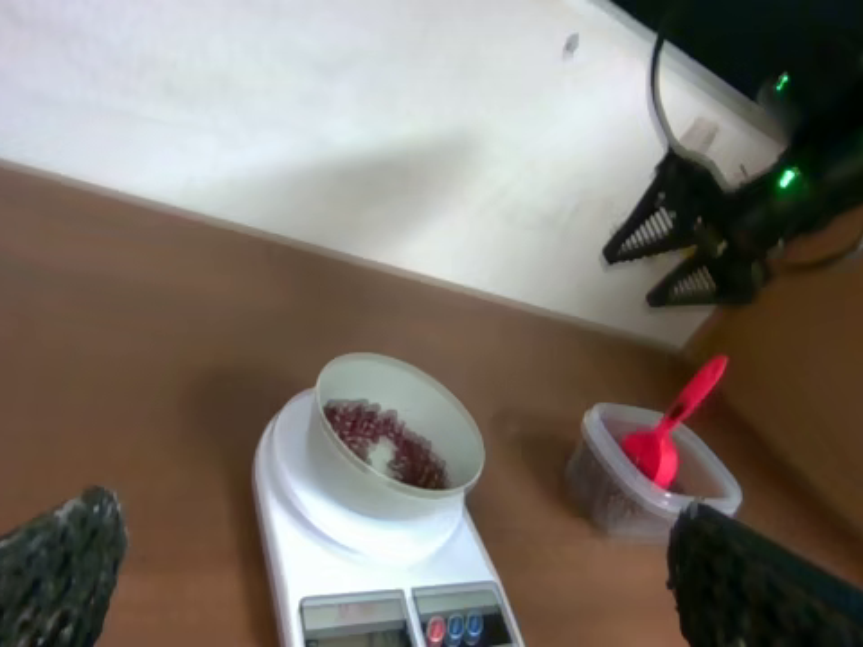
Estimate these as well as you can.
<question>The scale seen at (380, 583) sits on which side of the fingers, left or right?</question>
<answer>Left</answer>
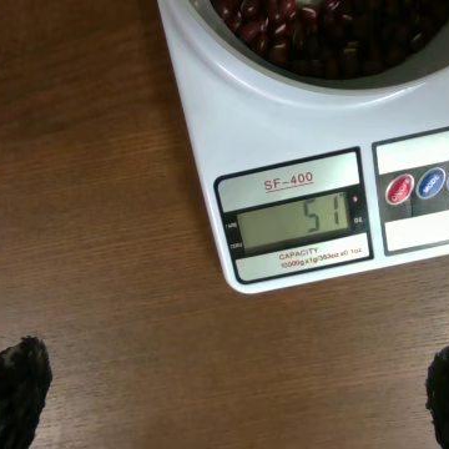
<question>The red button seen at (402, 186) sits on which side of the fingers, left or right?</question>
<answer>Right</answer>
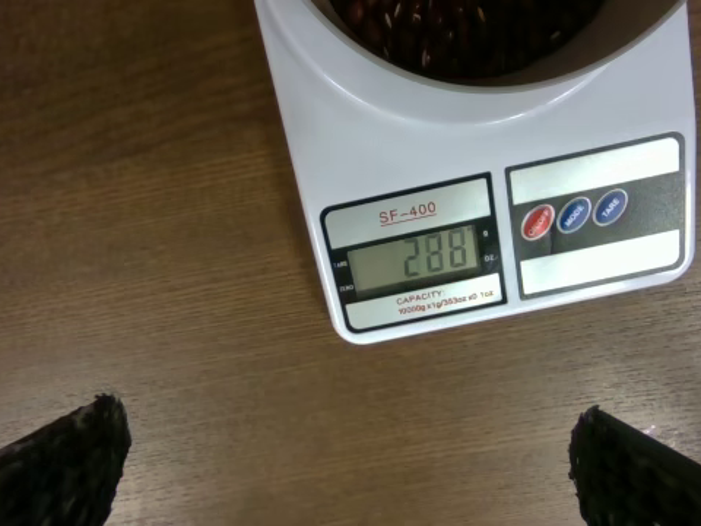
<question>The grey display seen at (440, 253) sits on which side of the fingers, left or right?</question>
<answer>Right</answer>
